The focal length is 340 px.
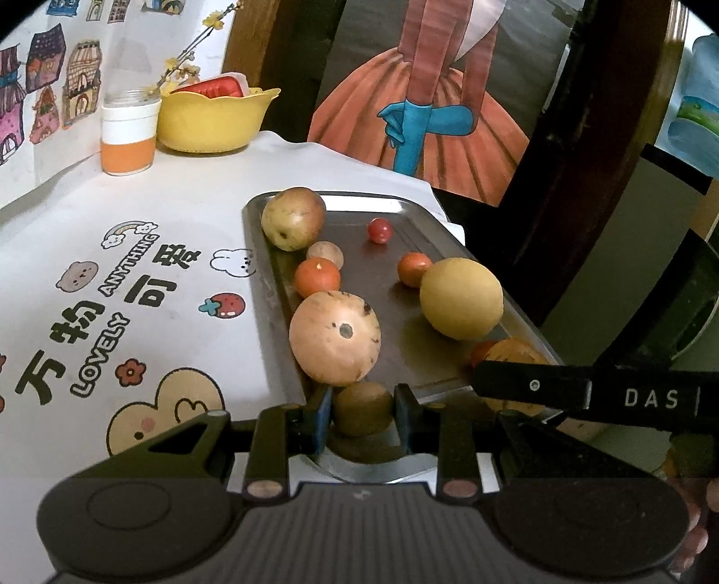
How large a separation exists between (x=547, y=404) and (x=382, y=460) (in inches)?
3.11

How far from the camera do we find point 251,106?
376 mm

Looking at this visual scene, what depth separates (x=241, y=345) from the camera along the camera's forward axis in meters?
0.188

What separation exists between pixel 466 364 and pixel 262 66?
1.997 feet

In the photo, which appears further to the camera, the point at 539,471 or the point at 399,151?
the point at 399,151

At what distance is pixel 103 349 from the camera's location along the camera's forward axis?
0.495ft

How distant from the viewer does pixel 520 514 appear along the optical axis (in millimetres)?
47

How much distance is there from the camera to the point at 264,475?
64 millimetres

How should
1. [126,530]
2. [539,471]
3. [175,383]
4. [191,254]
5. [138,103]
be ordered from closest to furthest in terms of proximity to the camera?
[126,530], [539,471], [175,383], [191,254], [138,103]

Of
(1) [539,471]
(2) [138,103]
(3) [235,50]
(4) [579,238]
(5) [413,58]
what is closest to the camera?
(1) [539,471]

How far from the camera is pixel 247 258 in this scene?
0.841 feet

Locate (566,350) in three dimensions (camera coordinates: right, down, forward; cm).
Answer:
(52.5, 10.2, 73.7)

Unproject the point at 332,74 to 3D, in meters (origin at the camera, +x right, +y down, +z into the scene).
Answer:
(-0.072, -0.576, 0.659)

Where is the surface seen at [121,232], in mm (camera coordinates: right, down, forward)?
(-215, -70, 235)

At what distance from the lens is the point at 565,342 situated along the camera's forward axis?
29.42 inches

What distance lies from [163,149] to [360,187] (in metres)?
0.321

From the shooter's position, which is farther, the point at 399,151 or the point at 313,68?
the point at 399,151

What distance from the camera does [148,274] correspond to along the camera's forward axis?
208 mm

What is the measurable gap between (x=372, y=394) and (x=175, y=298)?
0.150 metres

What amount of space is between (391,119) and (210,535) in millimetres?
889

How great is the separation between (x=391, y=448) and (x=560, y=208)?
3.131 feet

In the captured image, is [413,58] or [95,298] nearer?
[95,298]

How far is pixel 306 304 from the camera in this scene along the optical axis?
16.9 cm
